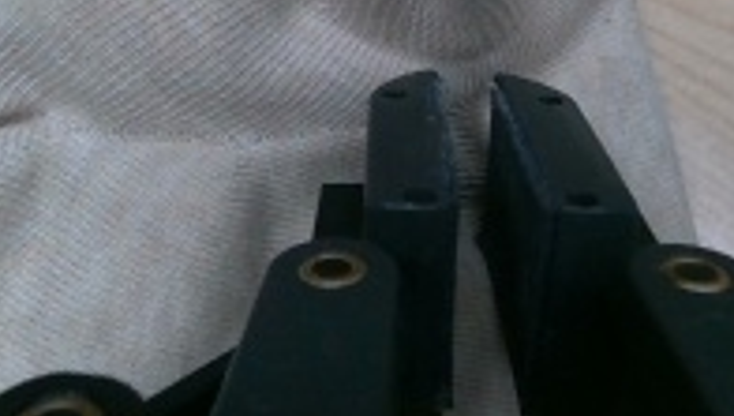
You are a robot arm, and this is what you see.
how far away is the spot at pixel (x=672, y=230) from the spot at pixel (x=428, y=391)
Report lengths in centimeters. Answer in JSON.
=> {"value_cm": 3.9}
How far back from the lens is the spot at pixel (x=425, y=275), in centimeters? Answer in JSON.
=> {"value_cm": 7.5}
What depth does the camera see the spot at pixel (x=672, y=230) at, in centimeters? Answer in JSON.
=> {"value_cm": 9.7}
Would the spot at pixel (x=619, y=350) be more than 10cm from the camera in this shot? Answer in JSON.
=> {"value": false}
How far back from the lens is the spot at pixel (x=645, y=264), in centimeters? Answer in JSON.
=> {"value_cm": 7.1}
